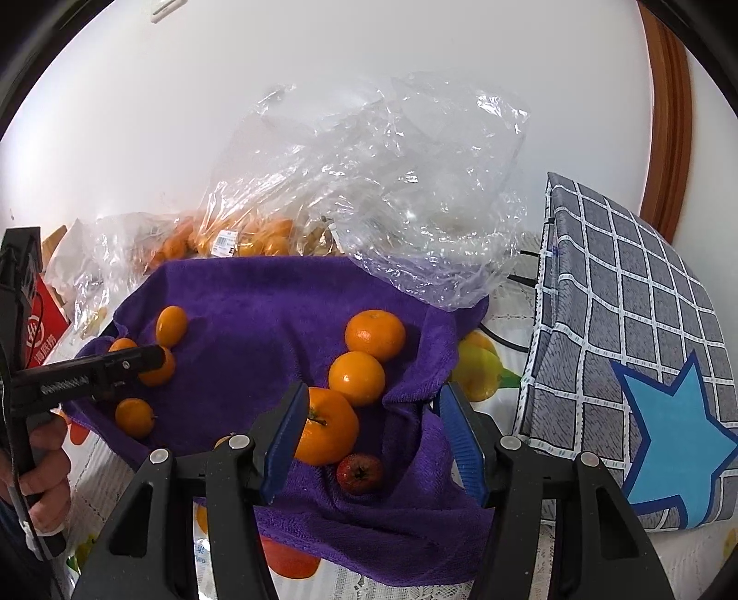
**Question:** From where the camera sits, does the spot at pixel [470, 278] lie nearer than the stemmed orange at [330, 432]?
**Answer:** Nope

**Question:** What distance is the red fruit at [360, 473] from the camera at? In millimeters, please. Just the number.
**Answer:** 121

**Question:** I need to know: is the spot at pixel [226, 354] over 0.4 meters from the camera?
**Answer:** Nope

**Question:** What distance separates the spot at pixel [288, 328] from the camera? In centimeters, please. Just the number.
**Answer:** 22.6

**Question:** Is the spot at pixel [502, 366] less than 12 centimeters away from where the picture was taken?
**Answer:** Nope

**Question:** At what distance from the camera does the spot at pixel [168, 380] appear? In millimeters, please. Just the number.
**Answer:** 187

